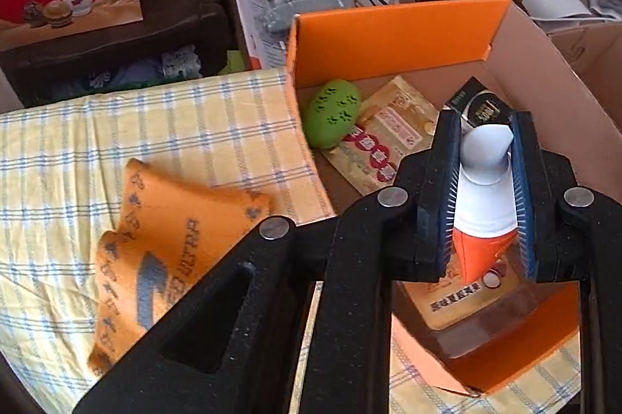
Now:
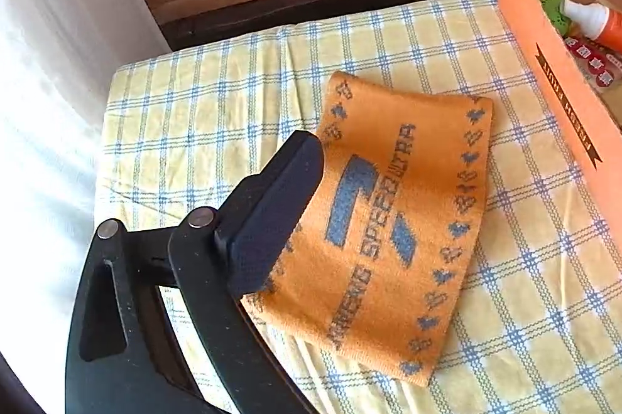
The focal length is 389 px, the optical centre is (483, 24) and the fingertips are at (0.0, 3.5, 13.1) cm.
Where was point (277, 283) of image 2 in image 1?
[110, 356]
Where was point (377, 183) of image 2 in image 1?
[167, 282]
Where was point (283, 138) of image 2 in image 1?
[94, 222]
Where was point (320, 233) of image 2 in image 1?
[133, 319]
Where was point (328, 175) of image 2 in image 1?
[127, 271]
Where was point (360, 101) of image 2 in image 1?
[151, 192]
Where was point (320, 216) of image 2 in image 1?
[130, 305]
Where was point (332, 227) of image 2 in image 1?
[141, 315]
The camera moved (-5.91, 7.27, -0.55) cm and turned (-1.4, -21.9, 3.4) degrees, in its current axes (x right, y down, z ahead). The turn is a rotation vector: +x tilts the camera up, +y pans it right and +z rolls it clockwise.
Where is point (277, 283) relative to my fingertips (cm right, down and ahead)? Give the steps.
In image 1: (110, 356)
Lens distortion: too large to triangulate
Estimated depth ≈ 16.7 cm
Right of the camera ≈ -12.1 cm
Down from the camera ≈ 15.3 cm
From the fingertips = (right, down, depth) − fingertips = (-12.1, 15.3, 16.7) − (0.0, 3.5, 13.1) = (-12.1, 11.8, 3.6) cm
Would closing now pinch that exact spot? no
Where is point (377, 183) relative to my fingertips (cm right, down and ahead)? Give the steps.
In image 1: (167, 282)
Lens distortion: too large to triangulate
Estimated depth ≈ 20.9 cm
Right of the camera ≈ -6.2 cm
Down from the camera ≈ 9.4 cm
From the fingertips = (right, down, depth) − fingertips = (-6.2, 9.4, 20.9) − (0.0, 3.5, 13.1) = (-6.2, 5.9, 7.8) cm
Would closing now pinch that exact spot? no
